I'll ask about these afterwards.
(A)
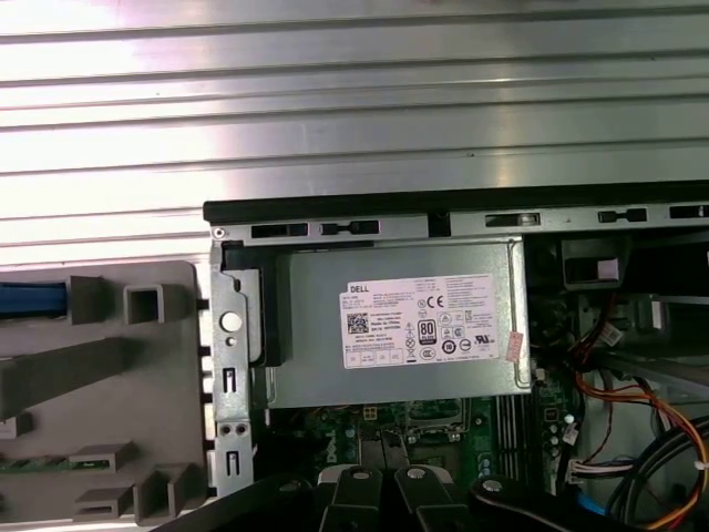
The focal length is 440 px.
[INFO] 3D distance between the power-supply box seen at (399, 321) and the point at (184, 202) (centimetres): 25
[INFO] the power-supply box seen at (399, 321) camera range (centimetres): 22
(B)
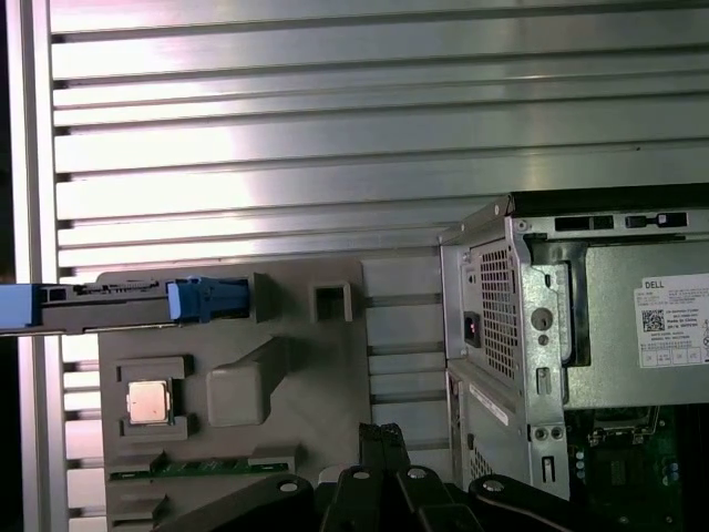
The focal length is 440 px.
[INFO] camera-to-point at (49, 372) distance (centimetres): 36
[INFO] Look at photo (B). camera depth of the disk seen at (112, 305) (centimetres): 21
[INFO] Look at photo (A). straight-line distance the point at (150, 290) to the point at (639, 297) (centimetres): 36
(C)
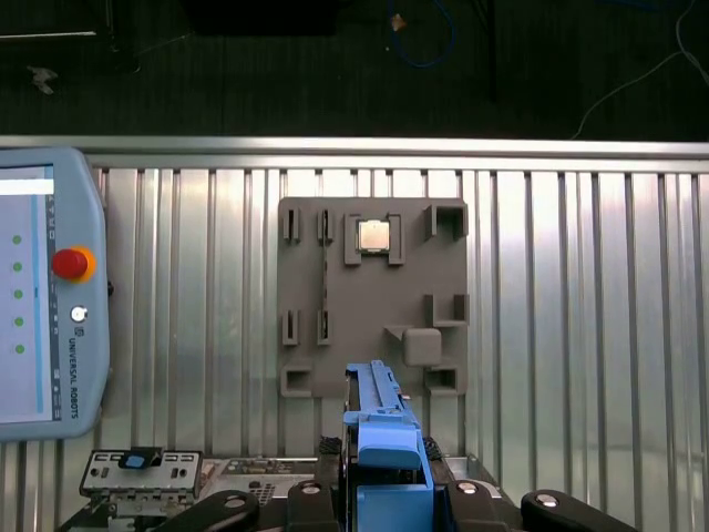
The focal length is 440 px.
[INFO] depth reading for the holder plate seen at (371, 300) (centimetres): 48
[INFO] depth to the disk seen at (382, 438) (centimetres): 12
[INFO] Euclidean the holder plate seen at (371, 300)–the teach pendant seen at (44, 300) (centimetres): 33
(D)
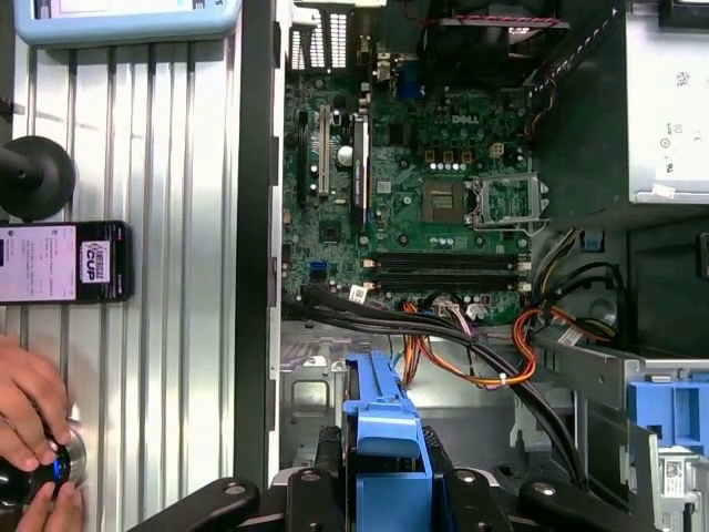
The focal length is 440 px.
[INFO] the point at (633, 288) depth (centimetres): 43
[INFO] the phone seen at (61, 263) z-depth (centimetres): 42
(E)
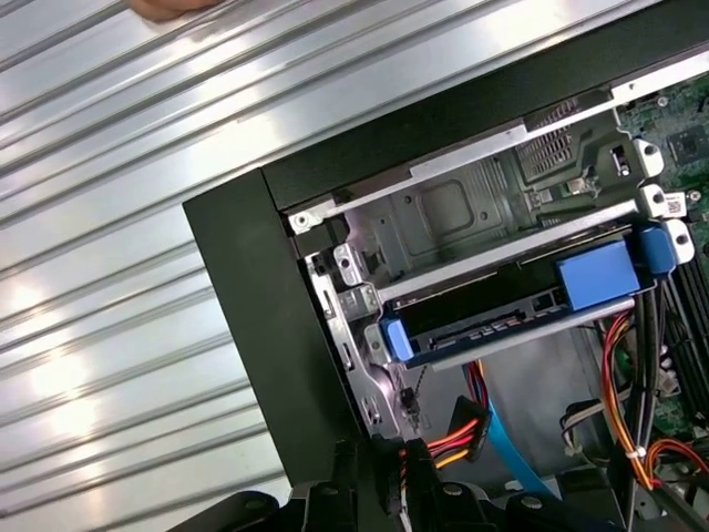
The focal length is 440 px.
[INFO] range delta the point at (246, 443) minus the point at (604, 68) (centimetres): 21
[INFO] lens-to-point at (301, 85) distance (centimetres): 33
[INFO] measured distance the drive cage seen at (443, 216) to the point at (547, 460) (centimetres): 20
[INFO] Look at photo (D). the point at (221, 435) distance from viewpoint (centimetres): 43
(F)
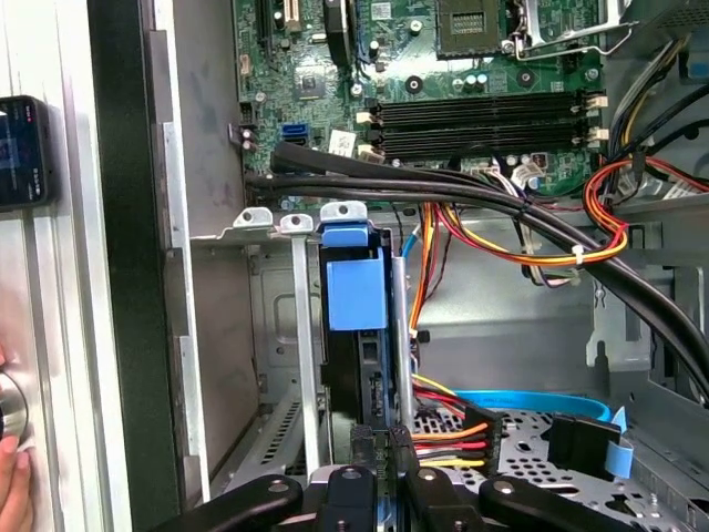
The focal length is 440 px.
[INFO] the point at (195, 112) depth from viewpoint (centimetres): 24
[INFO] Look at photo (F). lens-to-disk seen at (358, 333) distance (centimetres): 17
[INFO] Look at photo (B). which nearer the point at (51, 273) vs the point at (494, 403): point at (494, 403)
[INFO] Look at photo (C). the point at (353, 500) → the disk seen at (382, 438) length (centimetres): 2
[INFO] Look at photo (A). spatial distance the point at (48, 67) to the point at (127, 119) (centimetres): 8
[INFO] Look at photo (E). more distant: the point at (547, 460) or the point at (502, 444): point at (547, 460)
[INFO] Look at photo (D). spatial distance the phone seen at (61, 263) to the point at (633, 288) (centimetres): 56
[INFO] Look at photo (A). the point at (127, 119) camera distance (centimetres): 38
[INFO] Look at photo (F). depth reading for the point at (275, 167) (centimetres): 28
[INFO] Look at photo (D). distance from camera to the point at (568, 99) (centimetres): 37
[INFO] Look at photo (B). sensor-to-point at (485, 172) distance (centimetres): 36
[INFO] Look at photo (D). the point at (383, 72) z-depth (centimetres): 41
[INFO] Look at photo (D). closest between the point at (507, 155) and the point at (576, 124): point at (576, 124)
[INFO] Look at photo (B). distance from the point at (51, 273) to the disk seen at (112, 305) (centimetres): 21
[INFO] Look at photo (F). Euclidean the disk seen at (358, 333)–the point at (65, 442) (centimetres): 31
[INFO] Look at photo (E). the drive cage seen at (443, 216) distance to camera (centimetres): 33
